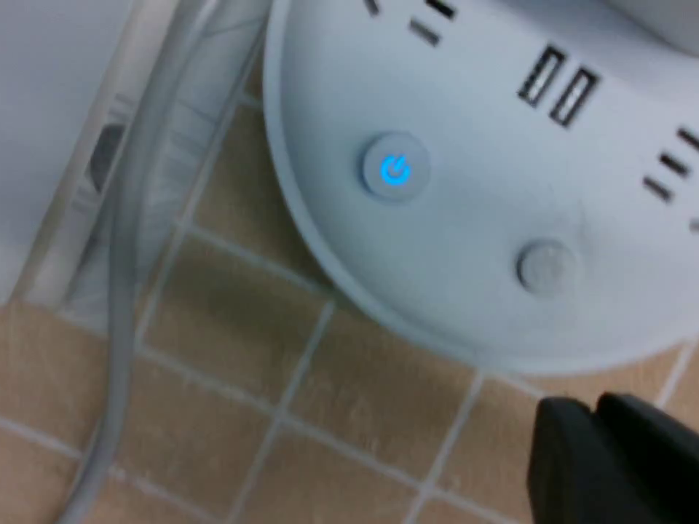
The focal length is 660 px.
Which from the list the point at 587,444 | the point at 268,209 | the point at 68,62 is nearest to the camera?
the point at 587,444

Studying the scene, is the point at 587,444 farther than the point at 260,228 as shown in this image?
No

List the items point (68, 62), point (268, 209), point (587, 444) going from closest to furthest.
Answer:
point (587, 444)
point (68, 62)
point (268, 209)

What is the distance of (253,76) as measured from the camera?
178mm

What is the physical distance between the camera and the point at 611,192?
152mm

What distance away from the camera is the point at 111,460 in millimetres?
198

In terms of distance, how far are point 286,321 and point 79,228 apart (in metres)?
0.061

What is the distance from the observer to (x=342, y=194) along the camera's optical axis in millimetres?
155

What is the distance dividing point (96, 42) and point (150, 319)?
0.256 ft

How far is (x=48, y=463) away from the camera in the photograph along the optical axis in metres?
0.200

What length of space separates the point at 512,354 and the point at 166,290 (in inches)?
3.85

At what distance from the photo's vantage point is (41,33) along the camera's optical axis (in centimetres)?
14.8

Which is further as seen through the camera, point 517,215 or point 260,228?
point 260,228

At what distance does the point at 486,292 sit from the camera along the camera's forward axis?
0.516 ft

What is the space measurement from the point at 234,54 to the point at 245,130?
0.020 metres

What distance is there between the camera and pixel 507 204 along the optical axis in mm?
153

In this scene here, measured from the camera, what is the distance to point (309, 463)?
196mm

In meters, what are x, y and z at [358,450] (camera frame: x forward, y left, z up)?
(0.195, -0.003, -0.056)

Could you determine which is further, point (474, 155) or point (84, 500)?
point (84, 500)

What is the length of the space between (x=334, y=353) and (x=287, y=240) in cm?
3.5

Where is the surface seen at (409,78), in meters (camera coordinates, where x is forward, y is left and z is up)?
(0.149, -0.013, 0.041)

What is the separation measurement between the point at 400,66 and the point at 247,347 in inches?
3.56

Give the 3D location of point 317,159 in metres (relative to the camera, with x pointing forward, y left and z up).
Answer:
(0.155, 0.007, 0.024)
